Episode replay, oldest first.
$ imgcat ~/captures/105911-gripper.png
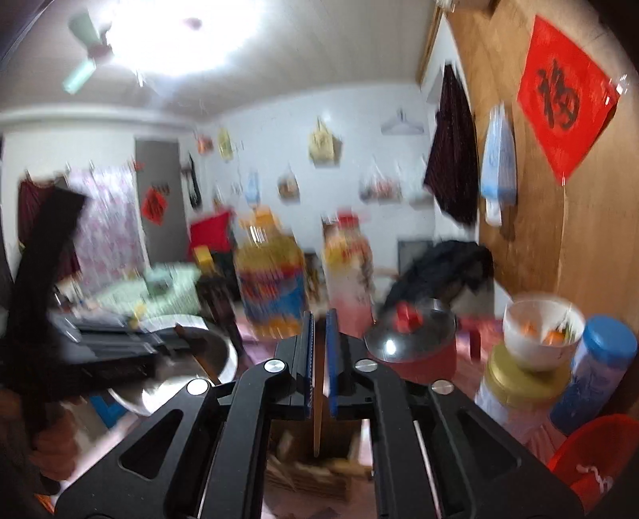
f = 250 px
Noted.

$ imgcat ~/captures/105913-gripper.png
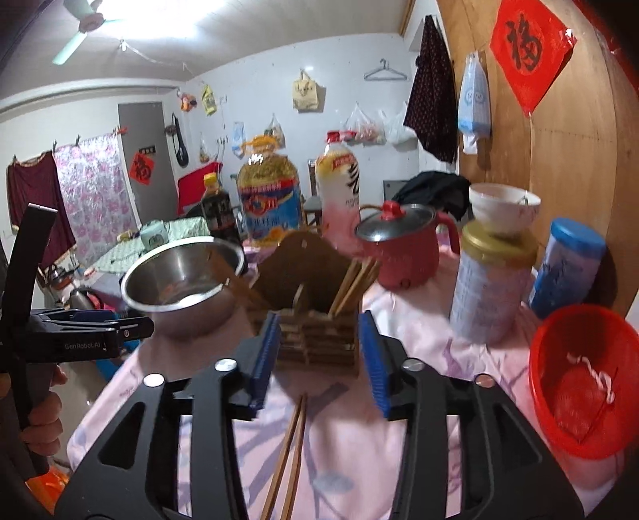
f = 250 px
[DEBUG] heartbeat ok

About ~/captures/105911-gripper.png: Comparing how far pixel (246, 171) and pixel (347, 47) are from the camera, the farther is pixel (246, 171).
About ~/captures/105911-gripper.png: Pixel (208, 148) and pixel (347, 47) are 2.11 m apart.
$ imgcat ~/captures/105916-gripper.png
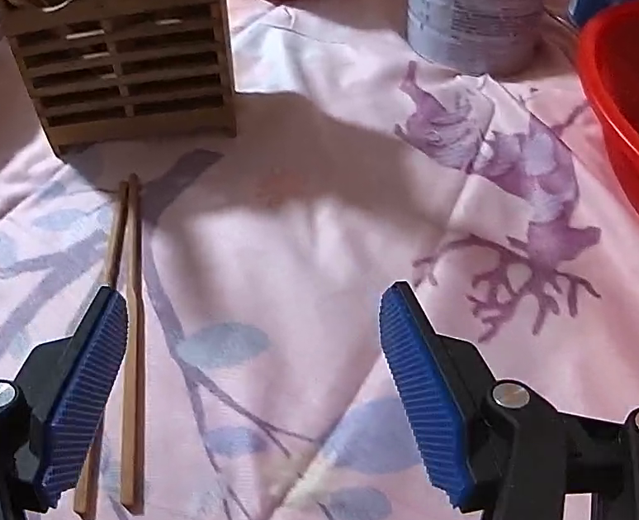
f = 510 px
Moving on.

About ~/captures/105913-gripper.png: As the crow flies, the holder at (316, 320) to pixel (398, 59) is 2.63 m.
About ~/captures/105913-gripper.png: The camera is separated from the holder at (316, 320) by 0.28 m.
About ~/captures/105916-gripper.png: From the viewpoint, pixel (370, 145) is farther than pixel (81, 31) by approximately 0.07 m.
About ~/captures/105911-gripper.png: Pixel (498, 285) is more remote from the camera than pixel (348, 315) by 0.29 m.
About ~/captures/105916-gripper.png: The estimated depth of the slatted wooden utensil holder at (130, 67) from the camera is 0.29 m.
